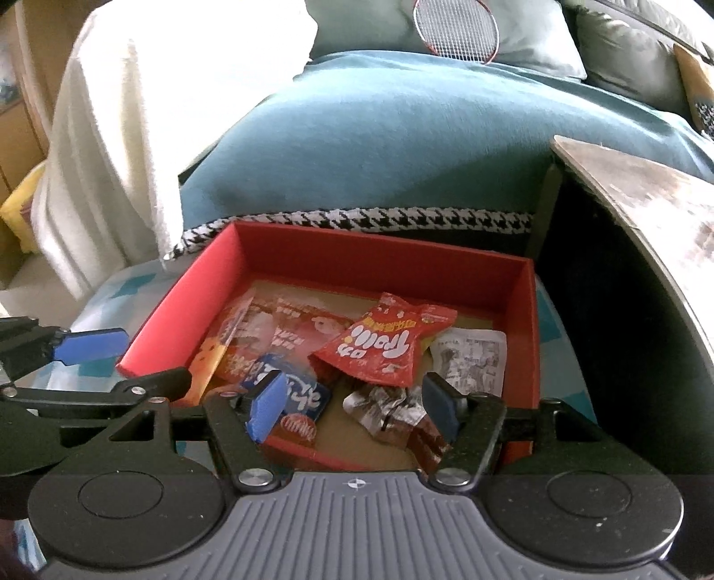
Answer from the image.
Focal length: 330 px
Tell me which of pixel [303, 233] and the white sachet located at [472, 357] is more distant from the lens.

pixel [303, 233]

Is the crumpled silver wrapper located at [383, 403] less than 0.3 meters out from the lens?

Yep

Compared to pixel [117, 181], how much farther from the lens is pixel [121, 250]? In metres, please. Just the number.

0.101

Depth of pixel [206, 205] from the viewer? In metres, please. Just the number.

0.296

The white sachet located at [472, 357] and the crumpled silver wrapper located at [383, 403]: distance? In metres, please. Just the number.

0.079

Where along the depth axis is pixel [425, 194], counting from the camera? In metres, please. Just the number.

0.282

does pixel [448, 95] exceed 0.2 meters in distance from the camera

Yep

